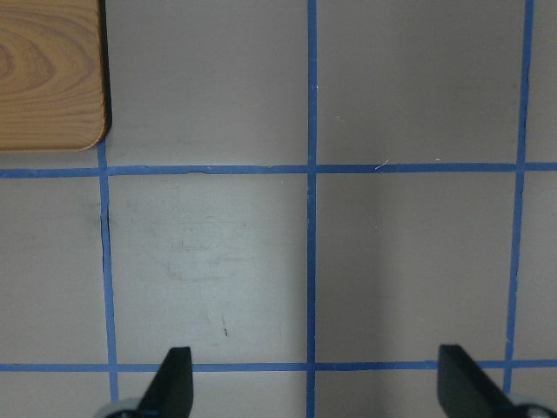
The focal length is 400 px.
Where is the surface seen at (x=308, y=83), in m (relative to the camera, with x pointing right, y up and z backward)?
(0.030, 0.142, -0.456)

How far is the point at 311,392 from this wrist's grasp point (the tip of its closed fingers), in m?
0.37

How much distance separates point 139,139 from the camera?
0.46 metres

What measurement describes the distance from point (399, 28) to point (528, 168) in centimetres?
22.0

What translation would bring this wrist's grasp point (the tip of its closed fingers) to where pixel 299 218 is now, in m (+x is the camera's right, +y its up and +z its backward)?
(0.009, 0.047, -0.312)

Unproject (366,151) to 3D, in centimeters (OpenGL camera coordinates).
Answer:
(9.7, 6.5, -46.4)

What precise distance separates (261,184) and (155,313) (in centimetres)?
20.2

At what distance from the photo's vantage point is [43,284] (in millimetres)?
480

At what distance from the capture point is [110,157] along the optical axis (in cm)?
46.4

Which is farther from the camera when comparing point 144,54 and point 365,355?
point 365,355

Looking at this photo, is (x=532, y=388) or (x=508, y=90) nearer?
(x=508, y=90)

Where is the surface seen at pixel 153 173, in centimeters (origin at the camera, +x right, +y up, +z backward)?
(-14.9, 4.0, -46.7)

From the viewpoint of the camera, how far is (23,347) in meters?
0.49

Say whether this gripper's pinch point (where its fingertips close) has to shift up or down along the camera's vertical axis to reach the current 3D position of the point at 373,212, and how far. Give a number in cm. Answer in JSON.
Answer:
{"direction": "up", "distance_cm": 5.4}

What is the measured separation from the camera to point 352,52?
0.45m

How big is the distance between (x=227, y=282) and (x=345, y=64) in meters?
0.29

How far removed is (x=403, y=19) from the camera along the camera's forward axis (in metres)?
0.45

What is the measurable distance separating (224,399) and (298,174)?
29.0 centimetres

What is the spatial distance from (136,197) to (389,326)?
13.29 inches

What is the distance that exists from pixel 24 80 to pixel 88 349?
32.3cm

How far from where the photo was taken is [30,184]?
0.47m

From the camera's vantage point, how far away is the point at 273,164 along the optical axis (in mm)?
465

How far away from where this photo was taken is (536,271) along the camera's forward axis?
47.8cm

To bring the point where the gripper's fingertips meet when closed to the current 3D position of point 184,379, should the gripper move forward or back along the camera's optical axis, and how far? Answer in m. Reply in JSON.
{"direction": "back", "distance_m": 0.025}
